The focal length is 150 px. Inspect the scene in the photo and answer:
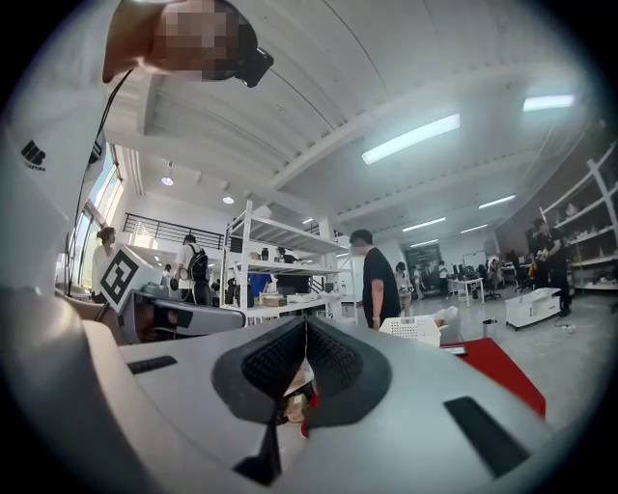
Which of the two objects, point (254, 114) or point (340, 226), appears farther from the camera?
point (340, 226)

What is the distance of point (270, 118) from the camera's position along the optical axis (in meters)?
1.33

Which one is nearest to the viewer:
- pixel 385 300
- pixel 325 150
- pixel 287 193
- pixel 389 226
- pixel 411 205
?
pixel 385 300

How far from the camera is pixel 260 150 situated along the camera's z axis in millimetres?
1758

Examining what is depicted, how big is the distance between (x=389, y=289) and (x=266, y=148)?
2.28m

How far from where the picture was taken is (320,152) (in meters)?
1.60

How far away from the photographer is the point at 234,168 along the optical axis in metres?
1.86

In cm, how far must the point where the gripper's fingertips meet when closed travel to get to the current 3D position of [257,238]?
194.2

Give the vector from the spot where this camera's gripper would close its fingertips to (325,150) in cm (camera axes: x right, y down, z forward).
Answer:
(24.7, -117.9, 144.6)

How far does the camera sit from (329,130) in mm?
1516

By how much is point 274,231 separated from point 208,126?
1592 mm

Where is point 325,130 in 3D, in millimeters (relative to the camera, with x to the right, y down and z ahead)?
(248, -1404, 1521)

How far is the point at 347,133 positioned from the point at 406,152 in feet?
3.71

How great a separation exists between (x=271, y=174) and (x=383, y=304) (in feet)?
7.87

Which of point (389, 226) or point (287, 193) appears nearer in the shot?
point (287, 193)

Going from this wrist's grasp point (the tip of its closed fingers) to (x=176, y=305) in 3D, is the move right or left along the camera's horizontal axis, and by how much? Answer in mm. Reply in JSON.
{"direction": "left", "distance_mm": 141}

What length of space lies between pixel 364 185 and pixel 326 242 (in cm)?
139.0

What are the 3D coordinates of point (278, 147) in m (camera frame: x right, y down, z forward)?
(-0.372, -1.319, 1.744)

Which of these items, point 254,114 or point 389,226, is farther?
point 389,226

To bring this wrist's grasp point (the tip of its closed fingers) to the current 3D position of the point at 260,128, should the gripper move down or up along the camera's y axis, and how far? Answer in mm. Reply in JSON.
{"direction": "up", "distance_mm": 1460}

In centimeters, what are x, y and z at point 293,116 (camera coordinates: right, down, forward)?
(-14.6, -145.5, 133.2)

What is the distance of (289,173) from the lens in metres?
1.94

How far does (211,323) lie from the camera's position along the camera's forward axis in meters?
0.14

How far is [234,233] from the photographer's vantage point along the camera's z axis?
1.68m

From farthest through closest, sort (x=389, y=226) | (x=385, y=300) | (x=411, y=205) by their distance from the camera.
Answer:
(x=389, y=226) → (x=411, y=205) → (x=385, y=300)

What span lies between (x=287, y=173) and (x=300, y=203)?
0.83 meters

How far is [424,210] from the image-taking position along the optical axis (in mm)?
3401
